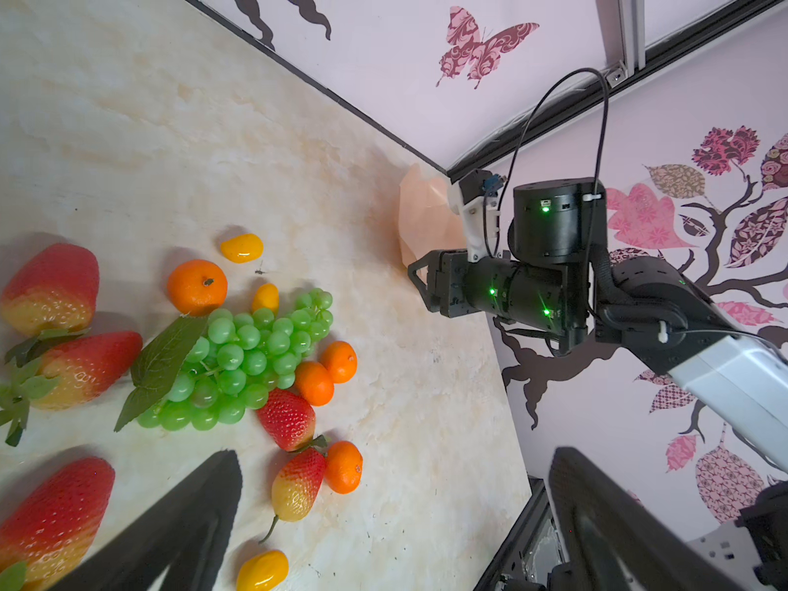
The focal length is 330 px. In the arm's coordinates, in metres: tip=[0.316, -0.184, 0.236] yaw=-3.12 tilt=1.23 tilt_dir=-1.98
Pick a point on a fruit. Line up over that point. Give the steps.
Fruit: pixel (48, 298)
Where the gripper would land: (135, 489)
Gap right in the image ≈ -0.083 m
Gap up in the image ≈ 0.084 m
Image right, in the arm's axes = (cos(yaw), sin(yaw)) = (cos(-3.12), sin(-3.12)) = (-1.000, -0.022)
Image up, in the arm's axes = (-sin(yaw), cos(yaw)) = (0.022, -1.000)
Move = gap right · image right + gap up · image up = -0.083 · (-1.000, -0.022) + 0.084 · (0.022, -1.000) = (0.085, -0.082) m
New position = tip + move = (0.316, -0.184) + (0.085, -0.082) = (0.401, -0.266) m
Distance to move = √(0.085² + (-0.082)²) = 0.118 m
Lined up before the move (within 0.02 m)? 0.118 ≥ 0.02, so no
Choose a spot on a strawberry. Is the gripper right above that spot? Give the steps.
Strawberry: pixel (287, 415)
Where the gripper would land: (135, 489)
Gap right in the image ≈ 0.088 m
Gap up in the image ≈ 0.053 m
Image right, in the arm's axes = (cos(yaw), sin(yaw)) = (cos(-3.12), sin(-3.12)) = (-1.000, -0.022)
Image up, in the arm's axes = (-sin(yaw), cos(yaw)) = (0.022, -1.000)
Move = gap right · image right + gap up · image up = 0.088 · (-1.000, -0.022) + 0.053 · (0.022, -1.000) = (-0.087, -0.055) m
New position = tip + move = (0.316, -0.184) + (-0.087, -0.055) = (0.229, -0.239) m
Distance to move = √((-0.087)² + (-0.055)²) = 0.103 m
Lined up (within 0.02 m)? 0.103 ≥ 0.02, so no
